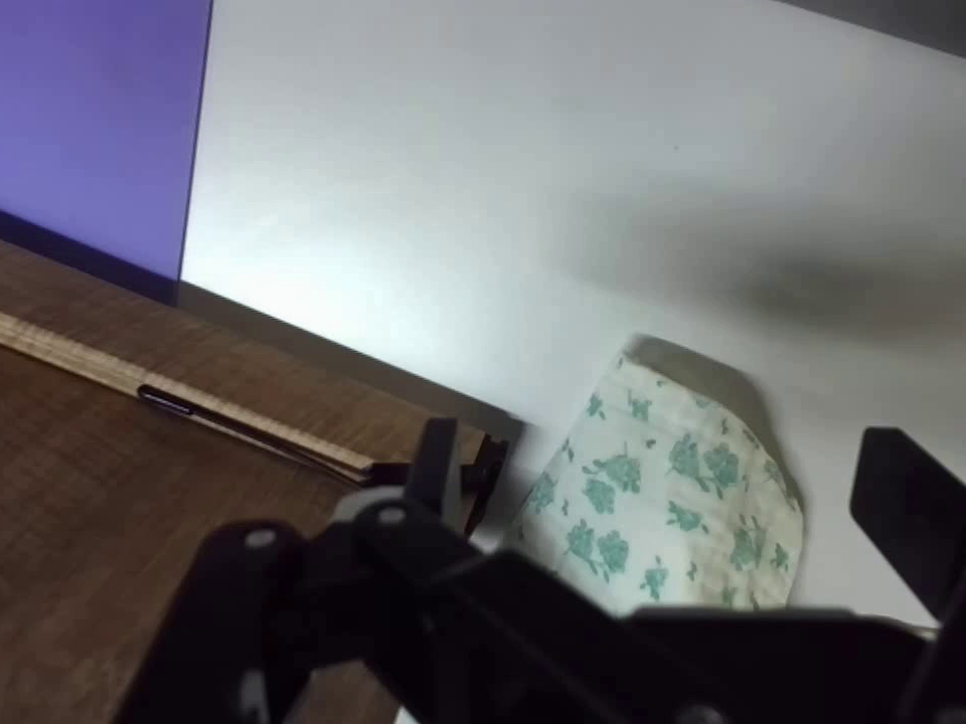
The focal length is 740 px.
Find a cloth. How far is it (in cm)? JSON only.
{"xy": [660, 521], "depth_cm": 25.3}
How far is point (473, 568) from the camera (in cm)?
9.5
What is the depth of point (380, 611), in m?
0.115
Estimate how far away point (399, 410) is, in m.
0.274
